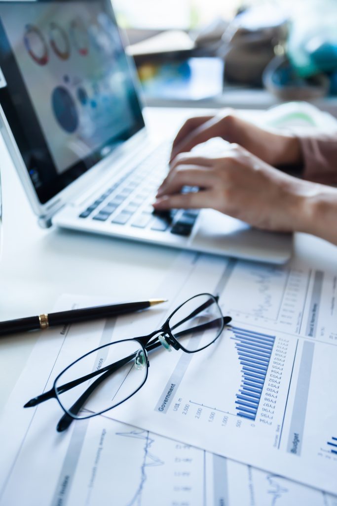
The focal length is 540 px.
**Is the black pen barrel @ <94, 313> more in the foreground than pixel <74, 119>?**
Yes

**Is pixel <319, 165> set back farther from the camera than the black eyeglass frame @ <108, 369>?**
Yes

**whats closer to the camera the eyeglasses @ <131, 361> or pixel <41, 47>**
eyeglasses @ <131, 361>

**What's the depth of the eyeglass lens @ <102, 379> in this frame in millimetres?**
298

**I want to know how far pixel <160, 371> is from the camera. In millimetres, please.**
306

**Find the real distance, not the image one, between the eyeglass lens @ <102, 379> and pixel <74, 119>. In millimetres, please.**
239

**If you measured straight from the black eyeglass frame @ <108, 369> to the eyeglasses @ <131, 361> with a ruler, what would you get in millimetres?**
15

